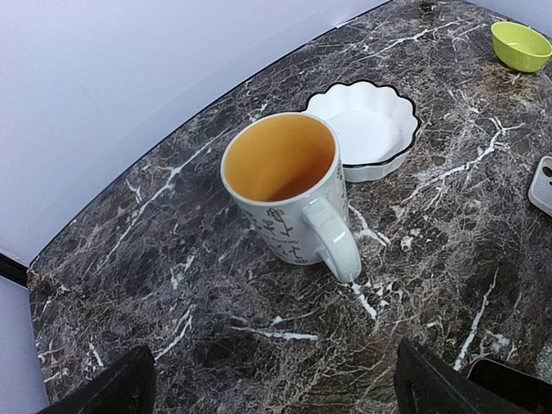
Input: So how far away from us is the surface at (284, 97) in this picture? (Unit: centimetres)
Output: ~42.7cm
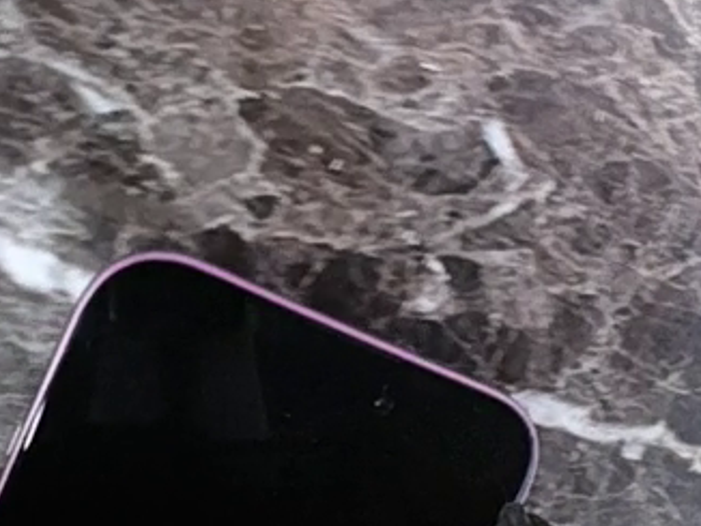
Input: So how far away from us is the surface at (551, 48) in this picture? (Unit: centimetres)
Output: ~11.6cm
